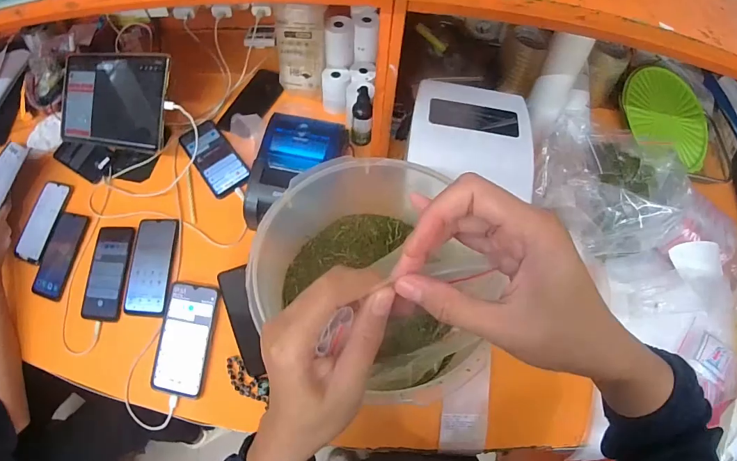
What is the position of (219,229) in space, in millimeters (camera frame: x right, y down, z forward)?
(-234, 2, 651)

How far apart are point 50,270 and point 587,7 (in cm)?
85.7

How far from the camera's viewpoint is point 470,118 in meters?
0.57

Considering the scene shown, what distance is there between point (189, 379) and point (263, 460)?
346 millimetres

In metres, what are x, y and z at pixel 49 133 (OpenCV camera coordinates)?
(-0.663, -0.186, 0.698)

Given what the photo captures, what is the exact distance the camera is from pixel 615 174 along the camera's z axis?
0.59m

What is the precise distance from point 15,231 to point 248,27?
2.156 ft

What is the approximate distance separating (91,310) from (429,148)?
0.57 m

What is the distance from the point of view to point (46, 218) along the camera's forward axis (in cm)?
63.3

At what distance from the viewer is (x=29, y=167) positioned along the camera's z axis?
2.229 ft

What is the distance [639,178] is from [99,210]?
911 mm

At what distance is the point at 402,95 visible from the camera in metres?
0.82

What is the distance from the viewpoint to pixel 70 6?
35.9 cm

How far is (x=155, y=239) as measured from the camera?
0.64 m

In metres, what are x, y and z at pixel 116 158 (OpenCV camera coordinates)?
(-0.474, -0.126, 0.704)

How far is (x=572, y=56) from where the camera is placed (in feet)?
1.81

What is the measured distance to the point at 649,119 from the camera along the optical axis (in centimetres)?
72.8

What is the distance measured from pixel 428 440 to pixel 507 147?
40.3 cm
